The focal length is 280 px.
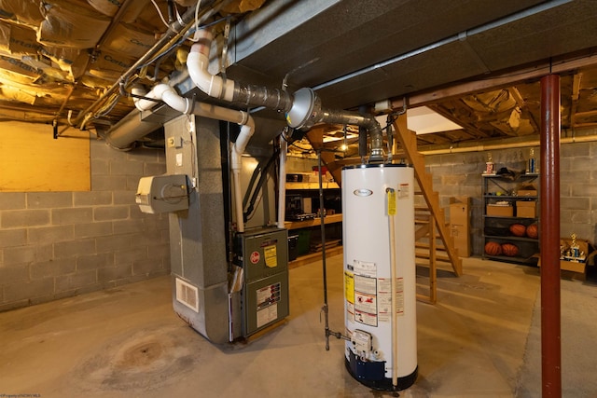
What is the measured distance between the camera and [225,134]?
245 centimetres

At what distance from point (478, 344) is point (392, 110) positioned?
6.67 ft

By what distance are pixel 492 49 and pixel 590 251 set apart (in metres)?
4.43

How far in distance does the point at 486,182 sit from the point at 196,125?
16.4 feet

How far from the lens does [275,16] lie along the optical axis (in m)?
1.26

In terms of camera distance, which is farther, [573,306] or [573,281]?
[573,281]

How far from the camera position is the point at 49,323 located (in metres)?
2.74

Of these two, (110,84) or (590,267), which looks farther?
(590,267)

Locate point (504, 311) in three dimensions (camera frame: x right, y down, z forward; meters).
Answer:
(2.10, 1.15, 2.84)

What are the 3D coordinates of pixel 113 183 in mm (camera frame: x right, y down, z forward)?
(-2482, -213, 3738)

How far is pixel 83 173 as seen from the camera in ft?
11.6

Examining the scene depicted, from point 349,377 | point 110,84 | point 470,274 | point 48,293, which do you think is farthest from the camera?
point 470,274

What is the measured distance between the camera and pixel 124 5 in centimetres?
128

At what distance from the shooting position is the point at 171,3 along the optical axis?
1304mm

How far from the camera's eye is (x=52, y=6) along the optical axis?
1257mm

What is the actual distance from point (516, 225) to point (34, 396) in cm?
600

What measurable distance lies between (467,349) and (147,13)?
3100 mm

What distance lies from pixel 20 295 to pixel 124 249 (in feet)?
3.56

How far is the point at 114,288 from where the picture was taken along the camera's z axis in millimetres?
3680

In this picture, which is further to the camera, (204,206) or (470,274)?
(470,274)

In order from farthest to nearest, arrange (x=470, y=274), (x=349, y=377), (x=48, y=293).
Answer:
(x=470, y=274) > (x=48, y=293) > (x=349, y=377)

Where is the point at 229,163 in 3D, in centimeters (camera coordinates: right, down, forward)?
(-59, -30, 238)

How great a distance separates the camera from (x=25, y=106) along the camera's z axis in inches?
114
